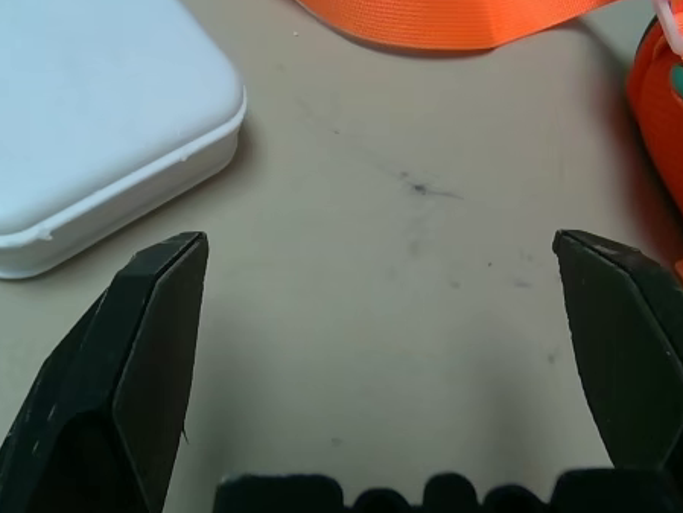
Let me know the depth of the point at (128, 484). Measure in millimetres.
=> 84
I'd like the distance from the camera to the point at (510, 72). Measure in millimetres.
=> 253
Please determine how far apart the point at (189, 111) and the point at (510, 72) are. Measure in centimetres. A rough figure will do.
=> 15
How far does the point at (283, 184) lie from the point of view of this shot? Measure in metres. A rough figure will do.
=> 0.19
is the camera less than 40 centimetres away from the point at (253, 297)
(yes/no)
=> yes
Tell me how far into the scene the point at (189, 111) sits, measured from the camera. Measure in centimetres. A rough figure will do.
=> 16
